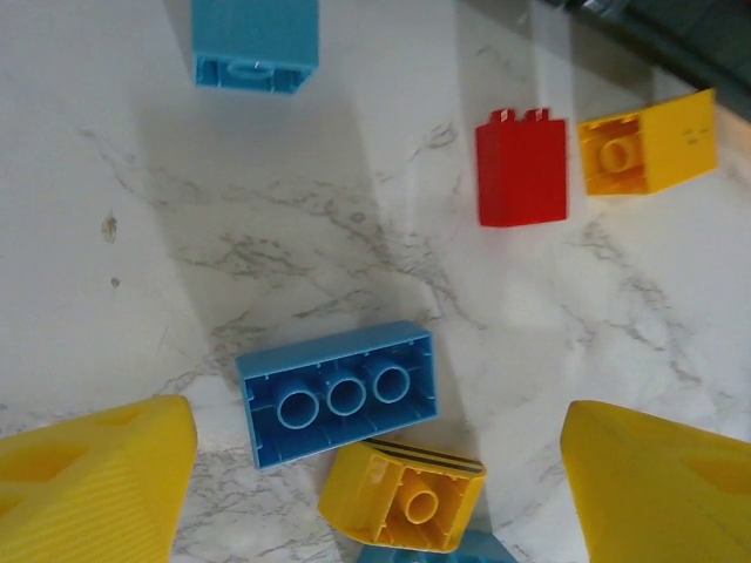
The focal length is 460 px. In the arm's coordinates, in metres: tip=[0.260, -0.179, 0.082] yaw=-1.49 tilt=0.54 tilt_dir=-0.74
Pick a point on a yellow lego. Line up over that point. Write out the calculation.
Yellow lego: at (392, 493)
Spot straight below the gripper: (309, 347)
Error right in the image ≈ 0.027 m
Error up in the image ≈ -0.053 m
Image right, in the arm's axes = (cos(yaw), sin(yaw)) = (cos(-1.49), sin(-1.49)) = (0.081, -0.997)
Image up, in the arm's axes = (-sin(yaw), cos(yaw)) = (0.997, 0.081)
Move = error right × image right + error up × image up = 0.027 × (0.081, -0.997) + (-0.053) × (0.997, 0.081) = (-0.051, -0.031) m
Target = tip + move = (0.260, -0.179) + (-0.051, -0.031) = (0.209, -0.210) m
Length of the move = √((-0.051)² + (-0.031)²) = 0.060 m
Lined up already (within 0.02 m)? 0.060 ≥ 0.02, so no
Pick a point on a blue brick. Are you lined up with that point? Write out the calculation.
Blue brick: at (481, 545)
Spot straight below the gripper: (309, 347)
Error right in the image ≈ 0.074 m
Error up in the image ≈ -0.096 m
Image right, in the arm's axes = (cos(yaw), sin(yaw)) = (cos(-1.49), sin(-1.49)) = (0.081, -0.997)
Image up, in the arm's axes = (-sin(yaw), cos(yaw)) = (0.997, 0.081)
Move = error right × image right + error up × image up = 0.074 × (0.081, -0.997) + (-0.096) × (0.997, 0.081) = (-0.090, -0.082) m
Target = tip + move = (0.260, -0.179) + (-0.090, -0.082) = (0.170, -0.261) m
Length of the move = √((-0.090)² + (-0.082)²) = 0.122 m
Lined up (within 0.02 m)? 0.122 ≥ 0.02, so no
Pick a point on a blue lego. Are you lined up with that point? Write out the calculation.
Blue lego: at (332, 392)
Spot straight below the gripper: (309, 347)
Error right in the image ≈ 0.009 m
Error up in the image ≈ -0.017 m
Image right, in the arm's axes = (cos(yaw), sin(yaw)) = (cos(-1.49), sin(-1.49)) = (0.081, -0.997)
Image up, in the arm's axes = (-sin(yaw), cos(yaw)) = (0.997, 0.081)
Move = error right × image right + error up × image up = 0.009 × (0.081, -0.997) + (-0.017) × (0.997, 0.081) = (-0.016, -0.010) m
Target = tip + move = (0.260, -0.179) + (-0.016, -0.010) = (0.244, -0.189) m
Length of the move = √((-0.016)² + (-0.010)²) = 0.019 m
Lined up (within 0.02 m)? 0.019 < 0.02, so yes
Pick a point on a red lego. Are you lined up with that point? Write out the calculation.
Red lego: at (522, 176)
Spot straight below the gripper: (309, 347)
Error right in the image ≈ 0.082 m
Error up in the image ≈ 0.056 m
Image right, in the arm's axes = (cos(yaw), sin(yaw)) = (cos(-1.49), sin(-1.49)) = (0.081, -0.997)
Image up, in the arm's axes = (-sin(yaw), cos(yaw)) = (0.997, 0.081)
Move = error right × image right + error up × image up = 0.082 × (0.081, -0.997) + 0.056 × (0.997, 0.081) = (0.062, -0.077) m
Target = tip + move = (0.260, -0.179) + (0.062, -0.077) = (0.322, -0.256) m
Length of the move = √(0.062² + (-0.077)²) = 0.099 m
Lined up (within 0.02 m)? 0.099 ≥ 0.02, so no
